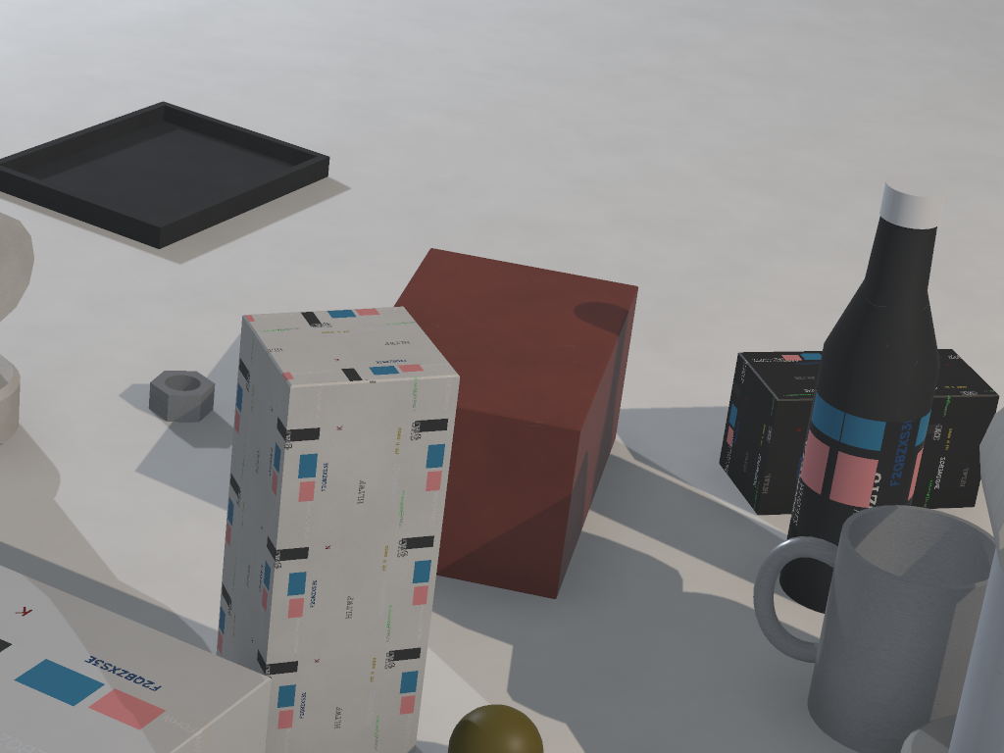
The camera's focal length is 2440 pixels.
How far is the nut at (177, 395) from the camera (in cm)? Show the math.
Physical size ≈ 3.6 cm
Edge pixels: (149, 394), (213, 397)
Size in the image = √((213 − 149)² + (397 − 394)²) = 64 px
Distance from the camera = focal length × physical size / size in the image = 2440 × 3.6 / 64 = 137.2 cm
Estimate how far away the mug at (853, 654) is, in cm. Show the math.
Physical size ≈ 11.6 cm
Edge pixels: (834, 739), (889, 505)
Size in the image = √((889 − 834)² + (739 − 505)²) = 240 px
Distance from the camera = focal length × physical size / size in the image = 2440 × 11.6 / 240 = 117.9 cm
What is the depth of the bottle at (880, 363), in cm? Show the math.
Physical size ≈ 5.8 cm
Edge pixels: (823, 352), (937, 374)
Size in the image = √((937 − 823)² + (374 − 352)²) = 116 px
Distance from the camera = focal length × physical size / size in the image = 2440 × 5.8 / 116 = 122.0 cm
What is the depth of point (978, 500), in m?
1.416
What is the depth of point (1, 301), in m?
1.303
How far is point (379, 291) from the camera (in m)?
1.589
